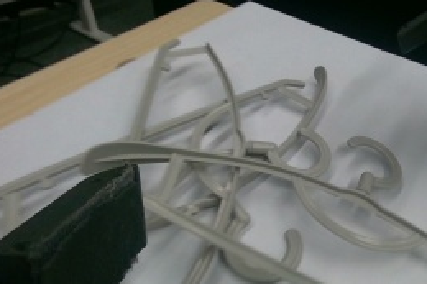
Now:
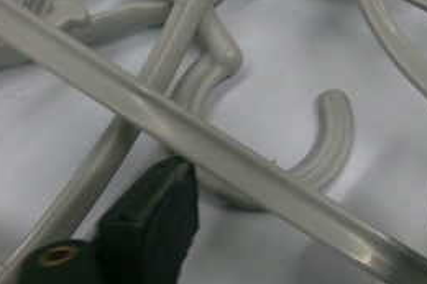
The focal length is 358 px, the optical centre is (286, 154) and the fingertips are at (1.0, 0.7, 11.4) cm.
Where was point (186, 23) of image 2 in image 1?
[229, 209]
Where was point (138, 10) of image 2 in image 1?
[204, 202]
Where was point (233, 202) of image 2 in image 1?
[256, 280]
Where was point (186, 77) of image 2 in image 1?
[227, 229]
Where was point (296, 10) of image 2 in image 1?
[270, 193]
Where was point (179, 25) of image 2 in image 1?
[226, 210]
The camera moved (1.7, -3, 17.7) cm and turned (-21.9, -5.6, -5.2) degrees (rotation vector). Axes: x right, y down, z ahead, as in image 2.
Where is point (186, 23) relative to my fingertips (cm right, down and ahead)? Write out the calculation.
Same point in image 1: (229, 209)
Lens distortion: small
With the camera's turn undone = (229, 209) rotated by (21.9, 5.6, 5.2) degrees = (266, 67)
Shift in x = 266 - 186 = 80 px
Pixels from centre = 266 - 286 = -20 px
Depth = (focal length * move right - pixels from centre * move ahead) / shift = (358 * 1.7 - (-20) * 17.7) / 80 = (608.6 - (-354)) / 80 = 962.6 / 80 = 12.0 cm
Right of the camera = (x - centre x) * depth / focal length = (186 - 286) * 12.0 / 358 = -3.4 cm
Down from the camera = (y - centre y) * depth / focal length = (23 - 154) * 12.0 / 358 = -4.4 cm
From the fingertips = (right, down, depth) - fingertips = (-3.4, -4.4, 12.0) - (1.0, 0.7, 11.4) = (-4.4, -5.1, 0.6) cm
Between the fingers? no
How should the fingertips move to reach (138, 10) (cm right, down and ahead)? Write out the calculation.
Same point in image 1: (204, 202)
Lens distortion: small
With the camera's turn undone = (204, 202) rotated by (21.9, 5.6, 5.2) degrees = (241, 57)
Shift in x = 241 - 138 = 103 px
Pixels from centre = 241 - 286 = -45 px
Depth = (focal length * move right - pixels from centre * move ahead) / shift = (358 * 1.7 - (-45) * 17.7) / 103 = (608.6 - (-796.5)) / 103 = 1405.1 / 103 = 13.6 cm
Right of the camera = (x - centre x) * depth / focal length = (138 - 286) * 13.6 / 358 = -5.6 cm
Down from the camera = (y - centre y) * depth / focal length = (10 - 154) * 13.6 / 358 = -5.5 cm
From the fingertips = (right, down, depth) - fingertips = (-5.6, -5.5, 13.6) - (1.0, 0.7, 11.4) = (-6.6, -6.2, 2.2) cm
Between the fingers? no
